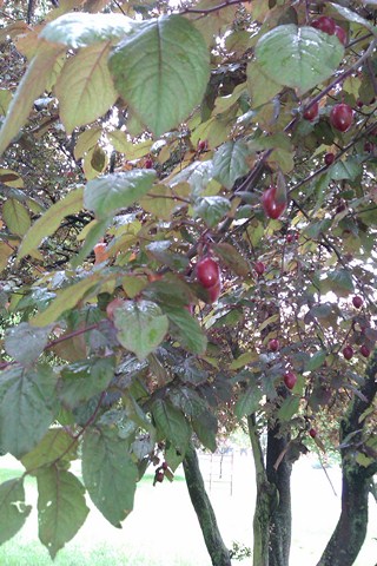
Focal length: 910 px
**how wide the small red fruit at column 272, row 203 is? Answer in a sentence.**
It's about 0.018 m across.

**how wide the large green leaf at column 161, row 71 is? Answer in a sentence.**
It's about 0.056 m across.

**Pick the nearer of the large green leaf at column 161, row 71 and the small red fruit at column 272, row 203. Answer in a sentence.**
The large green leaf is in front.

